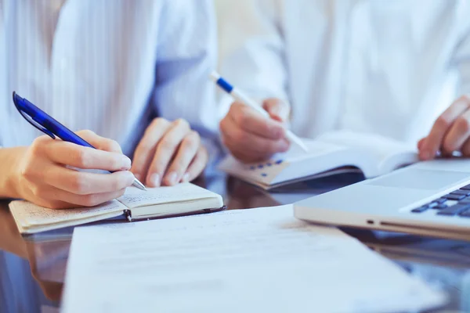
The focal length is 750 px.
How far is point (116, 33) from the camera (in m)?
0.916
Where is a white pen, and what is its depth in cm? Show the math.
Pixel: (251, 104)
Edges: (211, 73), (308, 149)
Size in pixels = √((308 − 211)² + (149 − 73)²) = 123 px
Real size ≈ 13.4 cm
Distance = focal length × real size / size in pixels = 750 × 13.4 / 123 = 81.7 cm
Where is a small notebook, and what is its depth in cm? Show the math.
Pixel: (121, 207)
Edges: (16, 220), (221, 196)
Size in pixels = √((221 − 16)² + (220 − 196)²) = 206 px
Real size ≈ 16.6 cm
Distance = focal length × real size / size in pixels = 750 × 16.6 / 206 = 60.4 cm
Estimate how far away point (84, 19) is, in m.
0.894
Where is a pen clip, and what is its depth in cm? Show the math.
Pixel: (30, 118)
Edges: (13, 91), (52, 138)
Size in pixels = √((52 − 13)² + (138 − 91)²) = 61 px
Real size ≈ 4.6 cm
Distance = focal length × real size / size in pixels = 750 × 4.6 / 61 = 56.6 cm
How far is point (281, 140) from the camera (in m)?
0.800
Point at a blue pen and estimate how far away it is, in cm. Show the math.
Pixel: (52, 126)
Edges: (13, 99), (145, 188)
Size in pixels = √((145 − 13)² + (188 − 99)²) = 159 px
Real size ≈ 12.2 cm
Distance = focal length × real size / size in pixels = 750 × 12.2 / 159 = 57.5 cm
